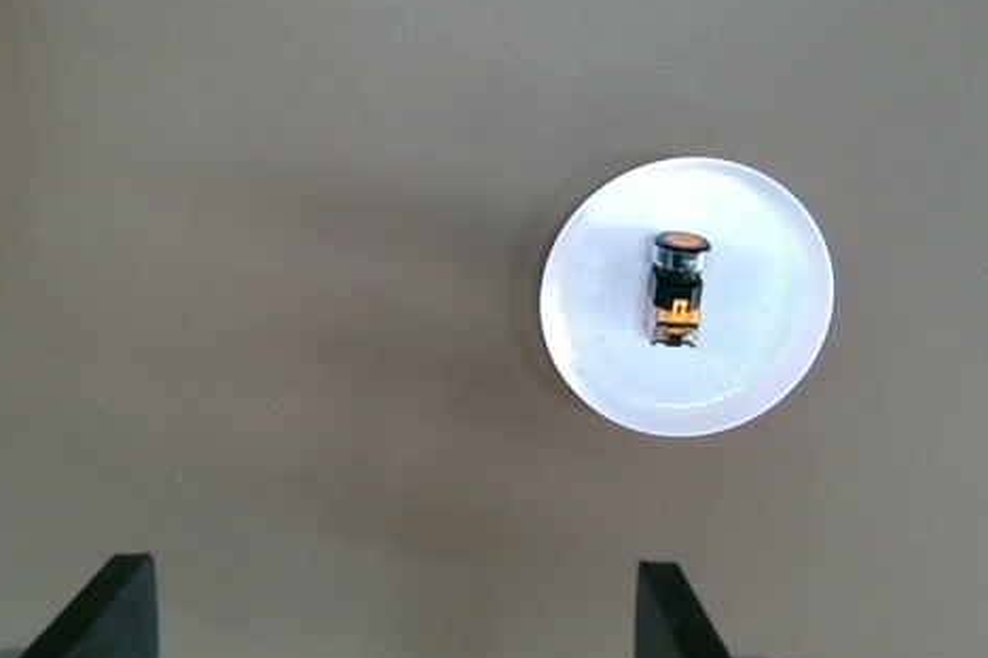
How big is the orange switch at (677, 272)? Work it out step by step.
Physical size: about 7.3 cm
Edge pixels: (668, 346), (683, 232)
Size in pixels = sqrt((683 - 668)^2 + (346 - 232)^2) = 115 px
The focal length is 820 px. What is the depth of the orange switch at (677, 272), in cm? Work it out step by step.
Distance from the camera = focal length * physical size / size in pixels = 820 * 7.3 / 115 = 52.1 cm
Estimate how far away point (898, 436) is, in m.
0.555
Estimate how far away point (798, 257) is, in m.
0.521
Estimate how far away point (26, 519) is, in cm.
61.0
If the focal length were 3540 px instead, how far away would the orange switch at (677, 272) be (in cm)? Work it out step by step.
Distance from the camera = focal length * physical size / size in pixels = 3540 * 7.3 / 115 = 224.7 cm
